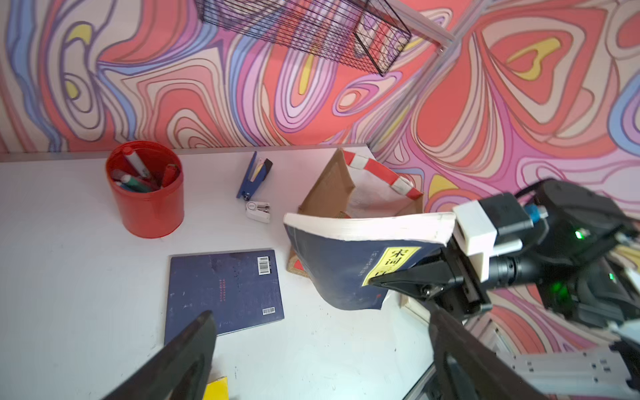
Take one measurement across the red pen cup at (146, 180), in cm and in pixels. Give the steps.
True span: about 17.4 cm
Edges: (133, 141), (166, 234)
Apparent span = sqrt((166 - 133)^2 + (234 - 141)^2) = 99 px
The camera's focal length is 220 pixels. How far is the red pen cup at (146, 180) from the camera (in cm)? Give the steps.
Depth = focal length * true span / apparent span = 220 * 17.4 / 99 = 38.7 cm
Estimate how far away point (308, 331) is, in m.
0.489
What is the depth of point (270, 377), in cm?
41.7
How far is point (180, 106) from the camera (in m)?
0.530
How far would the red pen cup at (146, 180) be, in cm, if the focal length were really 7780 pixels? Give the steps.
Depth = focal length * true span / apparent span = 7780 * 17.4 / 99 = 1367.4 cm
